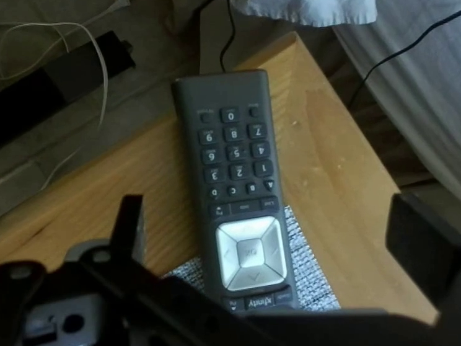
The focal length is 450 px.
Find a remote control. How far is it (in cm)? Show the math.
Pixel: (222, 101)
Edges: (194, 198), (280, 187)
Apparent size = √((280 - 194)² + (198 - 187)²) = 87 px
Physical size ≈ 4.5 cm
Depth = focal length × physical size / apparent size = 450 × 4.5 / 87 = 23.3 cm
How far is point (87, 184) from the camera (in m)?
0.244
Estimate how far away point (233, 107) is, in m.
0.237
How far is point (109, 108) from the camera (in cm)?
89.6
